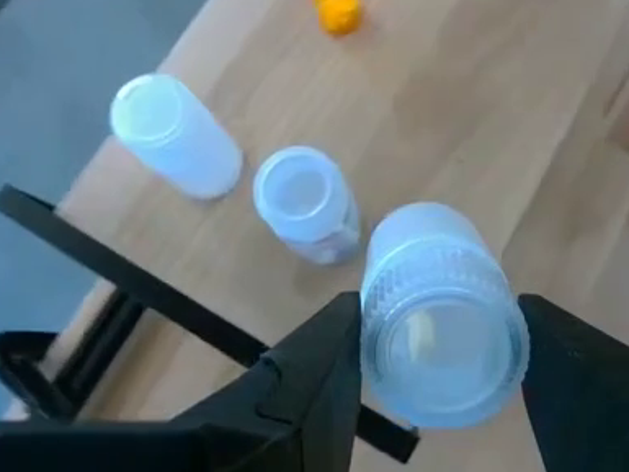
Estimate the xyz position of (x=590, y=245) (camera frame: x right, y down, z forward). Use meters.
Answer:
(0.200, 0.007, 0.358)

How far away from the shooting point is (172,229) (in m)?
0.261

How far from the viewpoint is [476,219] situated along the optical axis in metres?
0.234

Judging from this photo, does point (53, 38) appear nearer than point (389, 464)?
No

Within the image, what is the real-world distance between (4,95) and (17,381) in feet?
4.608

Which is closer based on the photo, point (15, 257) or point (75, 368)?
point (75, 368)

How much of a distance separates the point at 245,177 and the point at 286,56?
6.7 cm

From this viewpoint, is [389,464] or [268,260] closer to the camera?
[268,260]

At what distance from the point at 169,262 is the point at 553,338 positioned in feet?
0.676

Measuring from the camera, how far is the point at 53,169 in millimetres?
1457

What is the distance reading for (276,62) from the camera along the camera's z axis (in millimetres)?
273

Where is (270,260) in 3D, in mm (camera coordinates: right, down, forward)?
(-19, 11, 249)

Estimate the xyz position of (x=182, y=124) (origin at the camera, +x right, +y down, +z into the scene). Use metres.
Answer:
(-0.048, -0.042, 0.208)

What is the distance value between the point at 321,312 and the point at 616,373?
4.9 cm

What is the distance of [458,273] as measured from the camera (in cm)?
9.4

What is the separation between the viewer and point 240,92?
0.894 ft

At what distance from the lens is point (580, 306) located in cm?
35.1

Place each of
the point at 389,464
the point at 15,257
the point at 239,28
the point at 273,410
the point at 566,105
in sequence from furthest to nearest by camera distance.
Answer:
the point at 15,257
the point at 389,464
the point at 239,28
the point at 566,105
the point at 273,410

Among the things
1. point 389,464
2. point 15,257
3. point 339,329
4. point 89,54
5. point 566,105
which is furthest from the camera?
point 89,54

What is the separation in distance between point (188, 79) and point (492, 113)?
0.154 m

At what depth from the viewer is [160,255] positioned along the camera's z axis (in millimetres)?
259

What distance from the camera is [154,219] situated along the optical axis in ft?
0.867

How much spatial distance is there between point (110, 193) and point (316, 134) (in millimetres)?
102
